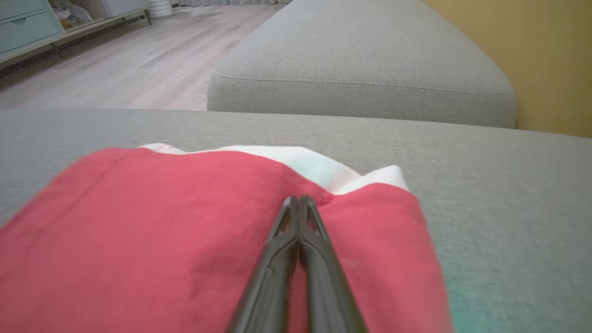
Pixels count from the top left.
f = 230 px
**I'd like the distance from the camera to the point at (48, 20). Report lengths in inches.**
Looks like 56.1in.

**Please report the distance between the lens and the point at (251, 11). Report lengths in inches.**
Around 99.0in.

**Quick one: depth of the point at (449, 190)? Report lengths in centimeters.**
The depth is 14.1cm.

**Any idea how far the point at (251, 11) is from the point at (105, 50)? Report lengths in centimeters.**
~155.2cm

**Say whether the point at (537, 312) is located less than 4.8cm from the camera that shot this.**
no

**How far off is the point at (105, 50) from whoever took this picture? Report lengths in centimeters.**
Roughly 173.1cm from the viewpoint.

